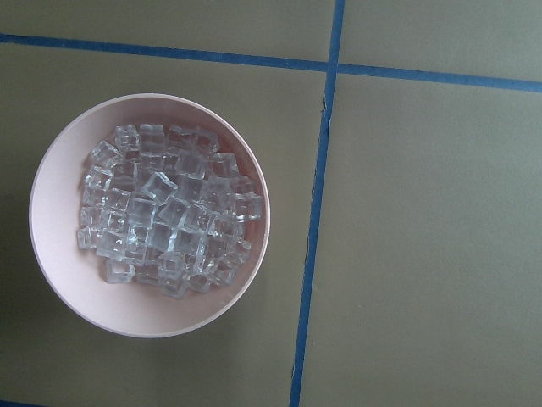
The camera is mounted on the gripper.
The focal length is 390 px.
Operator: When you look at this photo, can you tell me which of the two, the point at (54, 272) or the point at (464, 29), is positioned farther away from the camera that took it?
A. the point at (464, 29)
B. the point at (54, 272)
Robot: A.
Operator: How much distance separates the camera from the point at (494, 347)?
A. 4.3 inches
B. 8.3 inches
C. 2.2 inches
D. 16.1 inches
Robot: D.
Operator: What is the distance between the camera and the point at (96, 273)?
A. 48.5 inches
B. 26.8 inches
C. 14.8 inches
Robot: C.
